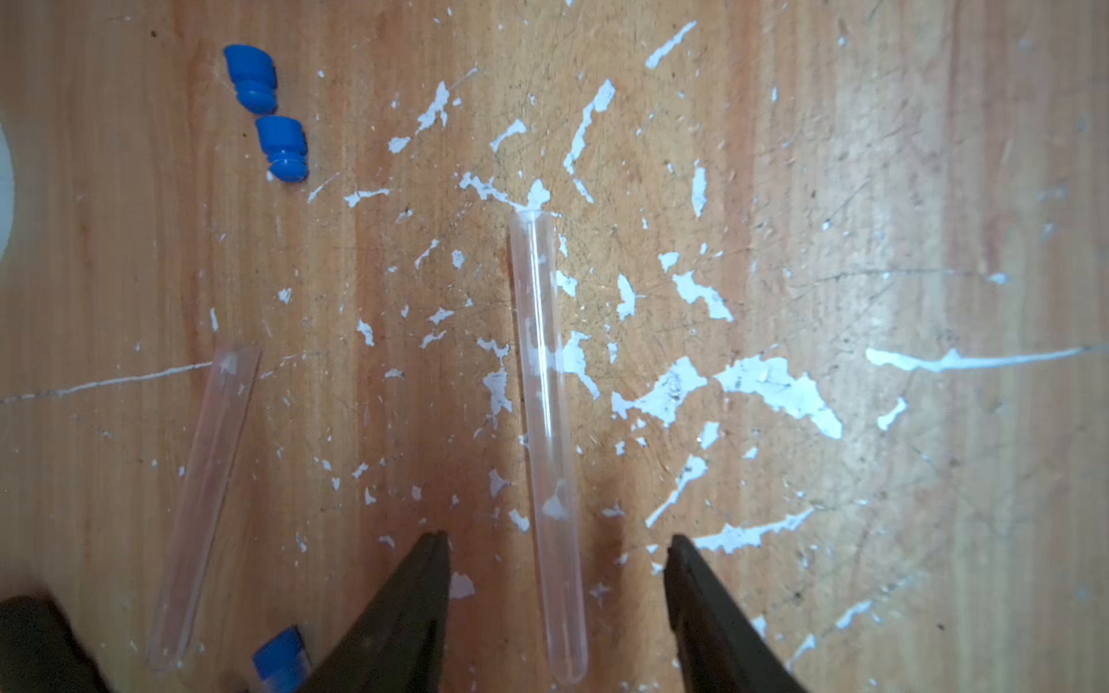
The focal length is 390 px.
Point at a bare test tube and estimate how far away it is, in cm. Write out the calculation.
Pixel: (533, 224)
Opposite edges: (528, 448), (570, 445)
Span in pixels = sqrt((570 - 528)**2 + (448 - 445)**2) = 42 px
Actual span ~ 1.6 cm
Distance = focal length * actual span / span in pixels = 390 * 1.6 / 42 = 14.9 cm
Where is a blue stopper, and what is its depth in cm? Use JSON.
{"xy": [248, 61], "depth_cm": 15.8}
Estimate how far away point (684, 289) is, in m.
0.129
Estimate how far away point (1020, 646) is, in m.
0.109
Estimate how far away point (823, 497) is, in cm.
12.0
